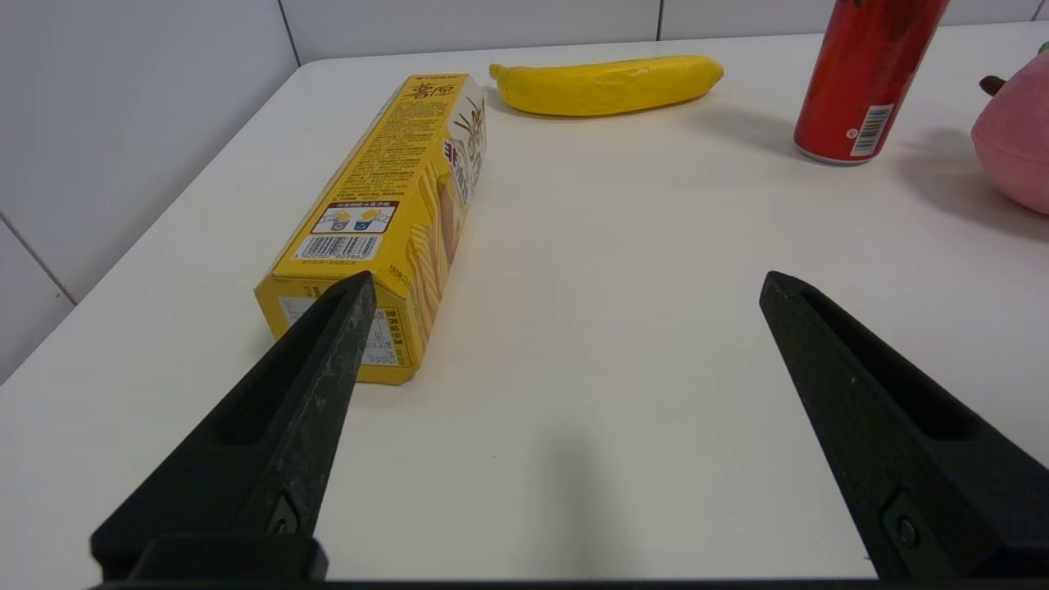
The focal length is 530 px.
[request] If the image is given a quarter turn clockwise, would the curved yellow banana end up above or below the pink plush peach?
a. above b. below
[reply] a. above
[request] When swapping the pink plush peach and the curved yellow banana, which object travels toward the left of the frame: the curved yellow banana or the pink plush peach?
a. the curved yellow banana b. the pink plush peach
[reply] b. the pink plush peach
